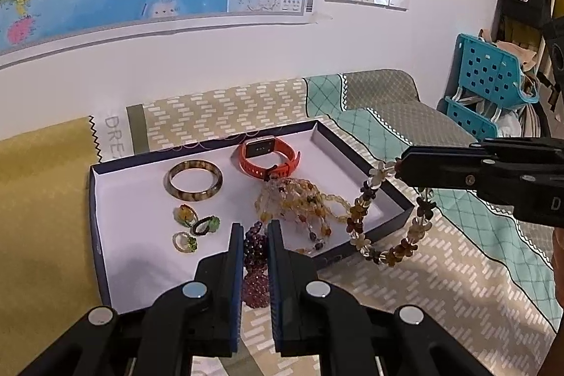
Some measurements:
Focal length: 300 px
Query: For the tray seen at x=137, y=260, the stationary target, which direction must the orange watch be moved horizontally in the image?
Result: left
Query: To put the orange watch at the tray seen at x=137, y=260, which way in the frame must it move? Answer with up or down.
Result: down
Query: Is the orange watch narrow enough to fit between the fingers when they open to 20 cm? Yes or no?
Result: yes
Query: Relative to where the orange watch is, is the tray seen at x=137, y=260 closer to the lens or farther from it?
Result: closer
